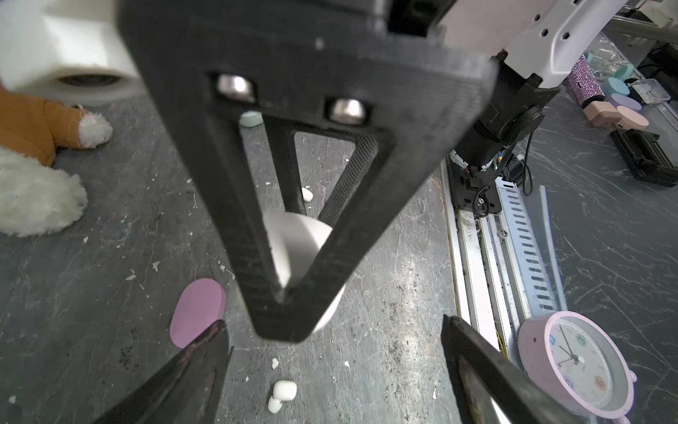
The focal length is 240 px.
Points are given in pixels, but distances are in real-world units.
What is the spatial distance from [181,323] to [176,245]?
0.095 meters

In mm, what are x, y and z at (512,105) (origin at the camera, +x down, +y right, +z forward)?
(-104, 203, 277)

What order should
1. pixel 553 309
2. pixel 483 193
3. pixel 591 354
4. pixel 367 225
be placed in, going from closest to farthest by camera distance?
pixel 367 225, pixel 591 354, pixel 553 309, pixel 483 193

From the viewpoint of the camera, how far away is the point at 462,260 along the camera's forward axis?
31.9cm

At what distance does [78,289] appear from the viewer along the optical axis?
24.9cm

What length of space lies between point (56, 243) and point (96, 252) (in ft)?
0.154

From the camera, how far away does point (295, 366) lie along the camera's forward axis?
0.236 m

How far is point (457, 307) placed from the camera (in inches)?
11.08

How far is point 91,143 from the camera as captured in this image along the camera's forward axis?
31.9 cm

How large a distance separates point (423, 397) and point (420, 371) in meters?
0.019

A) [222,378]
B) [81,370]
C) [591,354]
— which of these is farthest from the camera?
[591,354]

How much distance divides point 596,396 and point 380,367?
20.2 cm

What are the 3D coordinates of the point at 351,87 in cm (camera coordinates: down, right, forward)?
(-2.0, 0.2, 4.6)

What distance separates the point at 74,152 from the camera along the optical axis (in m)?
0.329

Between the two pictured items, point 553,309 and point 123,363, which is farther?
point 553,309

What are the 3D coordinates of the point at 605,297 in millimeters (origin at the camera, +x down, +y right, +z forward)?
(117, 343, 305)

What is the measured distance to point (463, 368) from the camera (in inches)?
3.22

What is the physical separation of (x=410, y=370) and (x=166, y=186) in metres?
0.363

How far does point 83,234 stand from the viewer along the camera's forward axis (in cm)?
27.7

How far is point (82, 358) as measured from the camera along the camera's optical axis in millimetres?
222

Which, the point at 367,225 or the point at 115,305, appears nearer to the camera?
the point at 367,225

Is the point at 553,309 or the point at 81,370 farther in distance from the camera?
the point at 553,309

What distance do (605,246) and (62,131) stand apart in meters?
0.754
